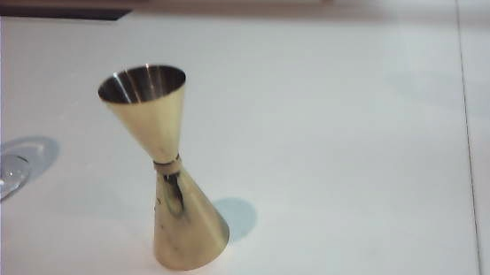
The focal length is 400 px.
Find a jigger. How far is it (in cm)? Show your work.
Position in the image: (180, 199)
Edge pixels: (135, 67), (205, 264)
Apparent span = √((205 - 135)² + (264 - 67)²) = 209 px
Physical span ≈ 12.9 cm
Depth = focal length · physical span / apparent span = 400 · 12.9 / 209 = 24.7 cm
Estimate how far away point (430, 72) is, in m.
0.446
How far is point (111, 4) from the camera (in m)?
0.723
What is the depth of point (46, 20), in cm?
67.5
